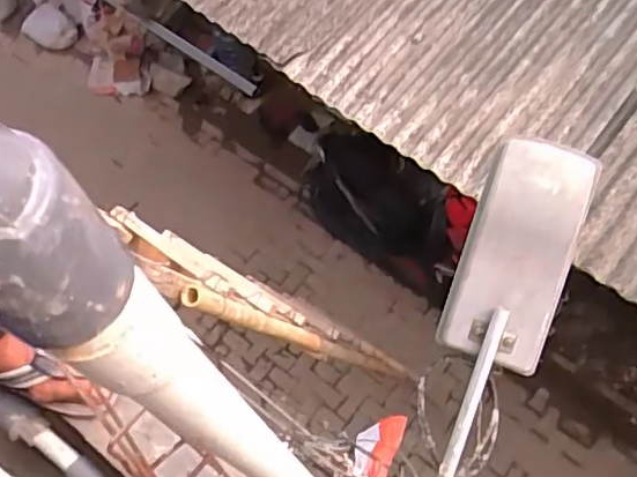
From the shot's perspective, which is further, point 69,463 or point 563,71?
point 563,71

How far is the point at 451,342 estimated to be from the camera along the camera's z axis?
0.893m

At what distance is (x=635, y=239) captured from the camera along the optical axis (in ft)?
5.561

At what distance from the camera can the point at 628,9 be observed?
6.288 feet

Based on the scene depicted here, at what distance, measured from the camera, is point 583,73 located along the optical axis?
1.880 m

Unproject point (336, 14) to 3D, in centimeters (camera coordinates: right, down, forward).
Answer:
(6.1, -73.3, 215.5)

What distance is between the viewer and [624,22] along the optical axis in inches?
75.22

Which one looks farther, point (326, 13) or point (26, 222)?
point (326, 13)

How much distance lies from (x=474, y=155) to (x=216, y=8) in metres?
0.991

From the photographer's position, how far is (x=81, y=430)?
0.887 meters

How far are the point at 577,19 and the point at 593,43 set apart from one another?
0.099m

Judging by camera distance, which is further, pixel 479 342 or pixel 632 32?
pixel 632 32

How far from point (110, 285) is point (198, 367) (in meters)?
0.085

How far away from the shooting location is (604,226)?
169.8cm

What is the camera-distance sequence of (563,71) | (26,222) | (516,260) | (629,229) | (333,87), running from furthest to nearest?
(333,87)
(563,71)
(629,229)
(516,260)
(26,222)

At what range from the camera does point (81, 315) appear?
0.507 ft

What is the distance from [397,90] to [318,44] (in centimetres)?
30.3

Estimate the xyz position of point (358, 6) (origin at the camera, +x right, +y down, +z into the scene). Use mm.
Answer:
(135, -774, 2189)

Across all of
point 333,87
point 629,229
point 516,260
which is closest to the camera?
point 516,260

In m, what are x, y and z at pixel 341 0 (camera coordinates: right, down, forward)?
(0.078, -0.790, 2.185)

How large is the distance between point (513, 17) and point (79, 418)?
1721 millimetres

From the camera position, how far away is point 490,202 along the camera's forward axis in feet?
2.849

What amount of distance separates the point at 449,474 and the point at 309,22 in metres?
1.607
